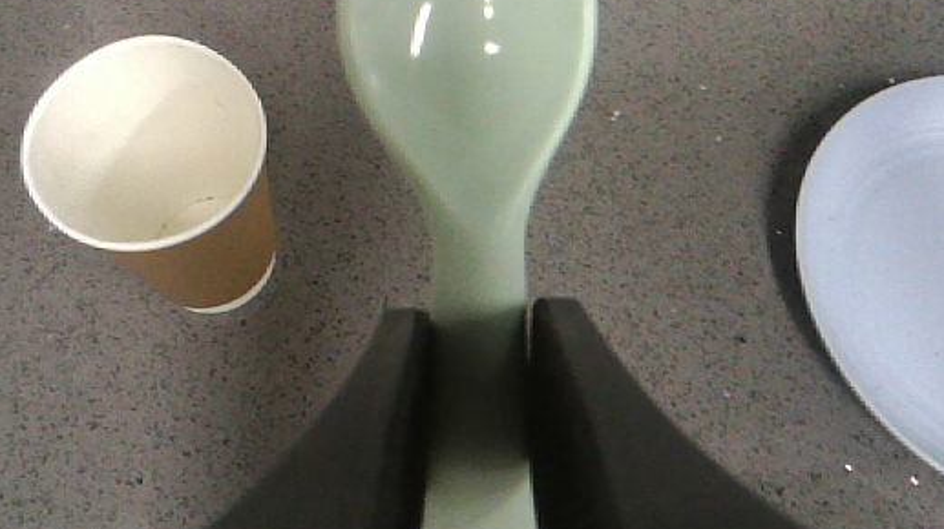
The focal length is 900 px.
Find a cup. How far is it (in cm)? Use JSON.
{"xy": [157, 172], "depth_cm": 42.3}
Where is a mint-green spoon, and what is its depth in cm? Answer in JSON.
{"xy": [468, 31], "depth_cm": 12.0}
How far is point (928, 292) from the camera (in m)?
0.454
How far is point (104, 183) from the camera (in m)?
0.386
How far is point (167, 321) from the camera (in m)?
0.436
